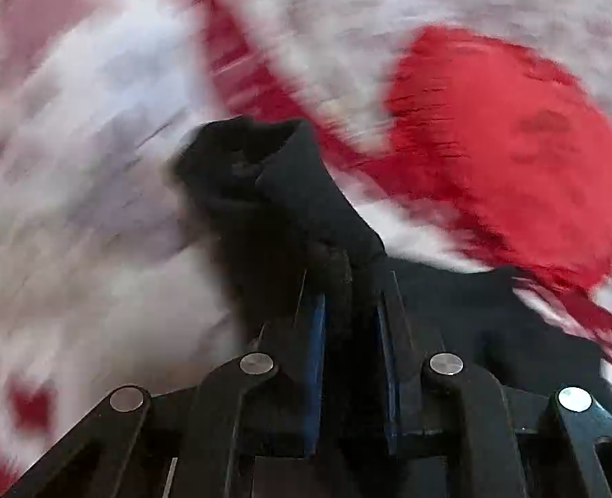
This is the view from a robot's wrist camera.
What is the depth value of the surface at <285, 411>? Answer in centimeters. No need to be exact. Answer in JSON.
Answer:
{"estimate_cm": 7}
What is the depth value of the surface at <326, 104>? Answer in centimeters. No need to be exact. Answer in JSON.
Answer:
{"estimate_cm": 50}
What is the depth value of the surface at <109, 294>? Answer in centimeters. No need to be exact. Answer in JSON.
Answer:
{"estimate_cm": 20}
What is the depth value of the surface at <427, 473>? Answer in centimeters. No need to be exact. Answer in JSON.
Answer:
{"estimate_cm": 16}
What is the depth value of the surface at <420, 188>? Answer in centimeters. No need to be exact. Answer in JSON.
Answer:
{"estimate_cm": 42}
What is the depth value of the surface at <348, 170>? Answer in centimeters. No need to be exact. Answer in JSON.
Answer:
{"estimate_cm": 40}
